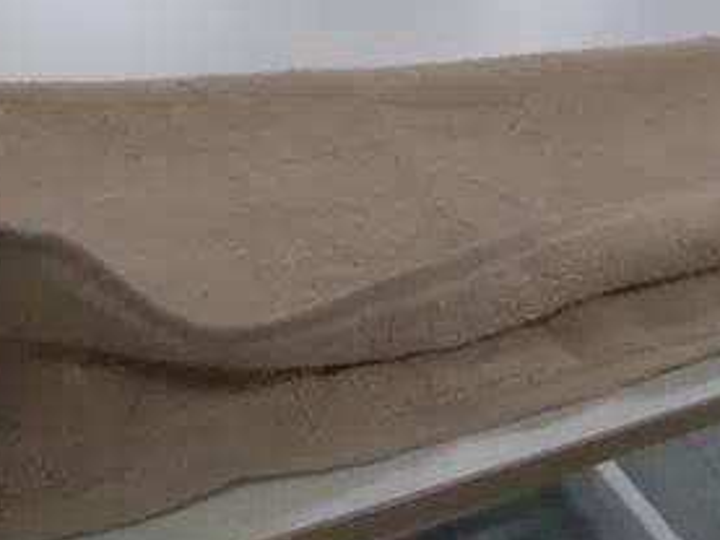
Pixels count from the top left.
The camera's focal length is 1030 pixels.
### Of the spot at <292, 484> and the spot at <492, 525>, is the latter farther from the camera? Reply YES or NO.
YES

### Check the photo: how much farther is the spot at <245, 6> than the spot at <258, 286> in cm? Round it.
16 centimetres

### Is the spot at <118, 460> or is the spot at <705, 141> the farther one from the camera?
The spot at <705, 141>

### Depth reading at the spot at <3, 37> in cm? Round it.
39 centimetres

